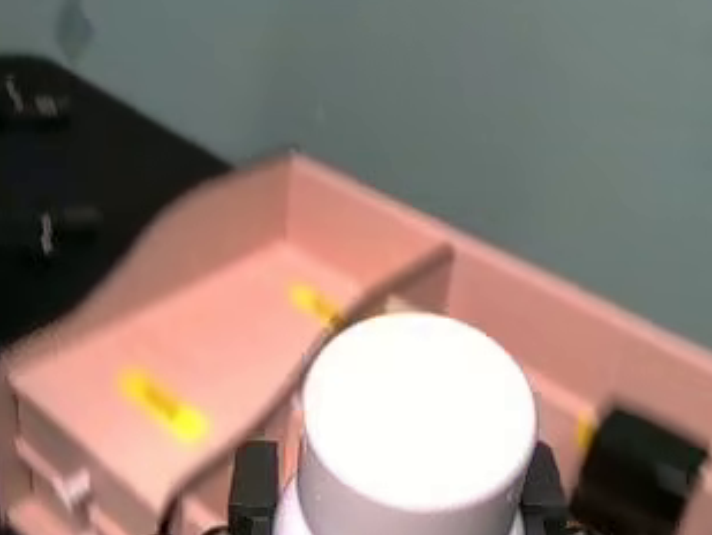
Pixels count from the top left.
Q: Please compare the cleanser at (404, 478) and the box at (197, 328) and say which is nearer to the camera.
A: The cleanser.
Q: Work out how far the point at (17, 127) is from the camera's viewpoint. Round it.
A: 19 in.
Q: Does the point at (620, 194) or the point at (627, 393) sit farther from the camera?
A: The point at (620, 194).
Q: What's the distance from my viewpoint to the point at (565, 151)? Round it.
A: 22 in.
Q: Along the viewing direction, how far away is the point at (450, 1)? Round it.
A: 22 in.
Q: Is the point at (153, 236) more than 9.3 in from where the picture was taken?
A: Yes.
Q: Work out how far the point at (618, 84) is from the camera's viewpoint. Round it.
A: 20 in.
